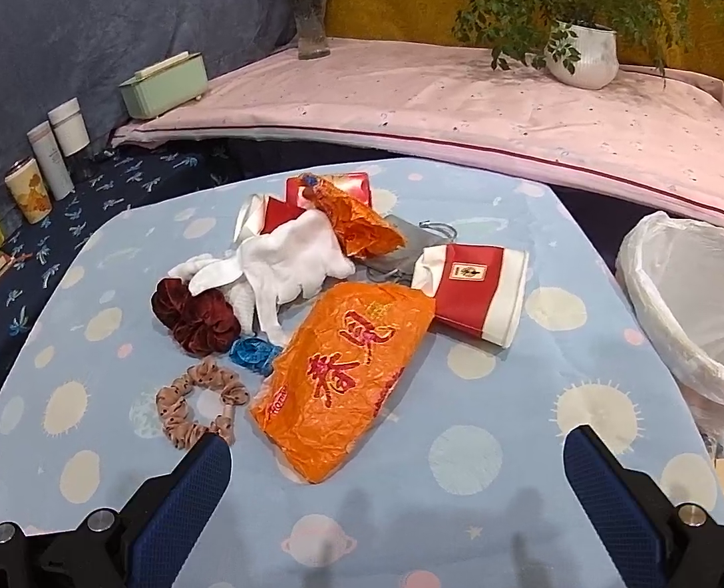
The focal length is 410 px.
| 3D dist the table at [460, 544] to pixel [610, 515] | 154 mm. |
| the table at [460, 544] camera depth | 196 mm. |
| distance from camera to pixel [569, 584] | 163 mm. |
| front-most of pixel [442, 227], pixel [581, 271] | Pixel [581, 271]. |
